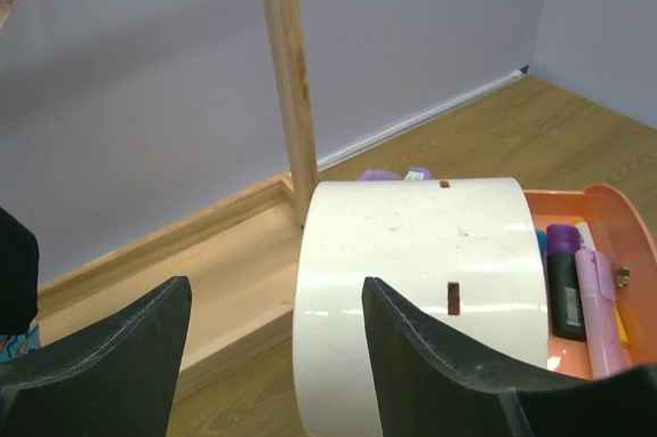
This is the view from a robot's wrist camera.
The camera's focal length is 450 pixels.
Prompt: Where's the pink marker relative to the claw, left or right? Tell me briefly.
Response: Right for the pink marker.

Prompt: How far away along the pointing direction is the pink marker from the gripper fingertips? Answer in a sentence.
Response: It's 9.5 cm.

